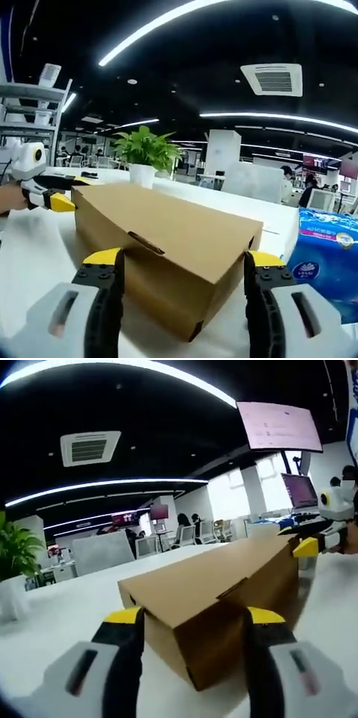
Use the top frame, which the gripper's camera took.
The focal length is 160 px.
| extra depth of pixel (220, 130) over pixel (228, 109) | 1.86 m |
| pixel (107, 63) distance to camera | 1.99 m |
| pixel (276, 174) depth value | 0.99 m |
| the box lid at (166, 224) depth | 0.14 m |
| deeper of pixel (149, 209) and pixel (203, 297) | Pixel (149, 209) |
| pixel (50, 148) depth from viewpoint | 1.67 m |
